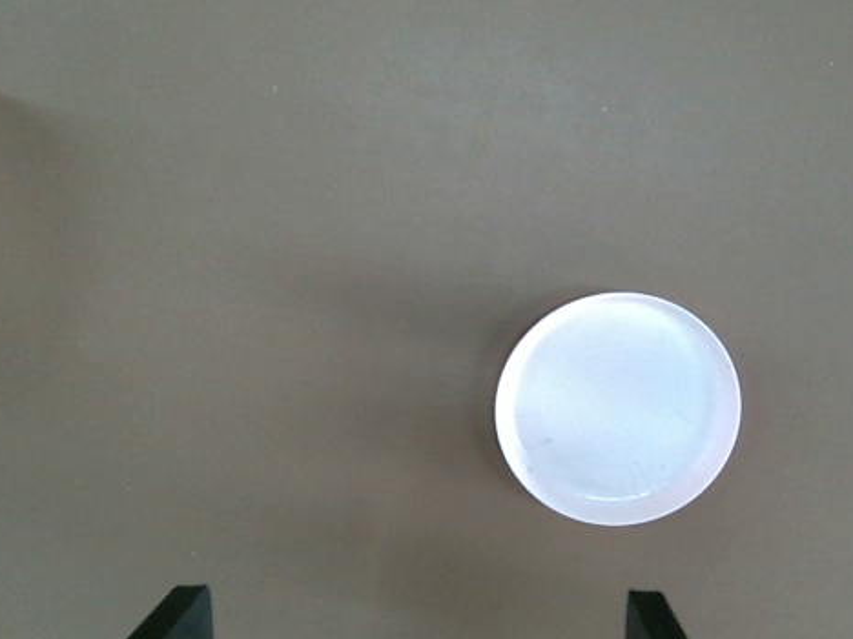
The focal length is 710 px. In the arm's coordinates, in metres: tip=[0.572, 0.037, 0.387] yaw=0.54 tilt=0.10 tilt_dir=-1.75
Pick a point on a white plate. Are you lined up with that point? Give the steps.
White plate: at (620, 385)
Spot straight below the gripper: (486, 331)
Offset right in the image ≈ 0.104 m
Offset up in the image ≈ -0.041 m
Image right, in the arm's axes = (cos(yaw), sin(yaw)) = (cos(0.54), sin(0.54)) = (0.858, 0.514)
Image up, in the arm's axes = (-sin(yaw), cos(yaw)) = (-0.514, 0.858)
Move = offset right × image right + offset up × image up = 0.104 × (0.858, 0.514) + (-0.041) × (-0.514, 0.858) = (0.110, 0.018) m
Target = tip + move = (0.572, 0.037) + (0.110, 0.018) = (0.682, 0.055) m
Length of the move = √(0.110² + 0.018²) = 0.111 m
Lined up (within 0.02 m)? 0.111 ≥ 0.02, so no
